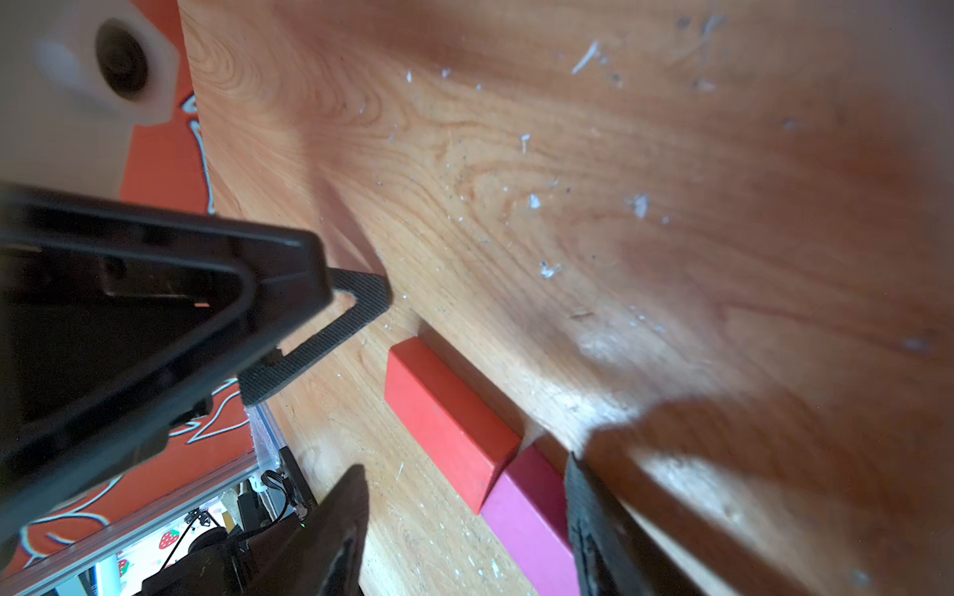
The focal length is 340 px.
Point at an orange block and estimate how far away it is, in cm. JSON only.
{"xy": [468, 441], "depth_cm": 11.2}
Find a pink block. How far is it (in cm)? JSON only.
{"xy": [524, 505], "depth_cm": 9.8}
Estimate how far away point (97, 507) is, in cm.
52.9
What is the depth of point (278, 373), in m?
0.151
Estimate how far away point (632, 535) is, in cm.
6.8
